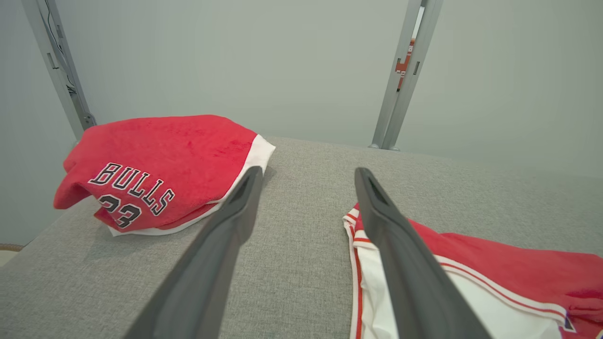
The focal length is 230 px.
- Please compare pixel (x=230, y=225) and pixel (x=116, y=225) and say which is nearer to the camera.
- Pixel (x=230, y=225)
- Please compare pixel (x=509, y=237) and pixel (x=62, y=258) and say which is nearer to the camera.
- Pixel (x=62, y=258)
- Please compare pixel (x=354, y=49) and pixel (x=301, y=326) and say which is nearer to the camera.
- Pixel (x=301, y=326)
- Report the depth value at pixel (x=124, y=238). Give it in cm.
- 22.1 centimetres
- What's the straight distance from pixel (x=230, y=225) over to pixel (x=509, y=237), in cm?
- 32.5 centimetres
